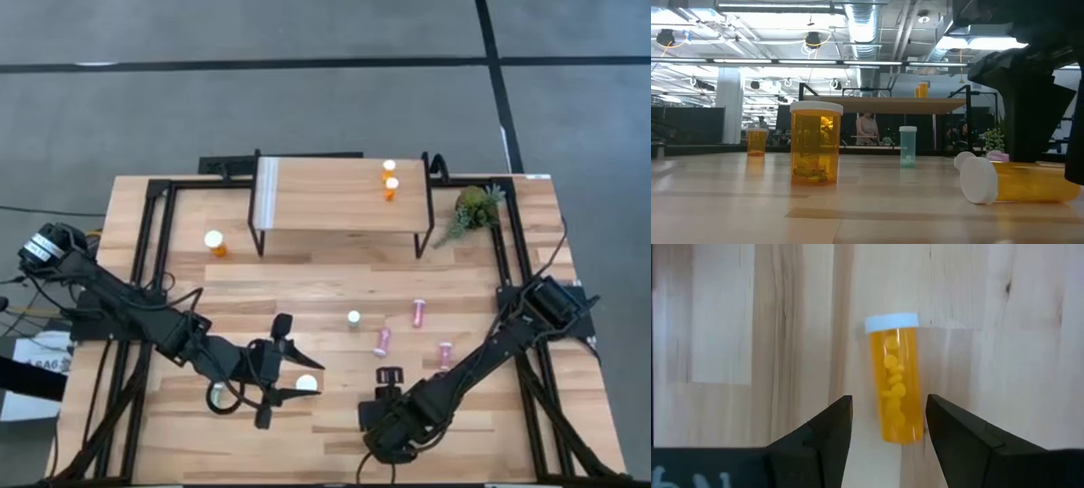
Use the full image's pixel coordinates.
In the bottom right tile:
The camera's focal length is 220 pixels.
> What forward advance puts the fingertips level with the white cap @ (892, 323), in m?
0.015 metres
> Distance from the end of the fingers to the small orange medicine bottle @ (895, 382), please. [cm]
1.1 centimetres
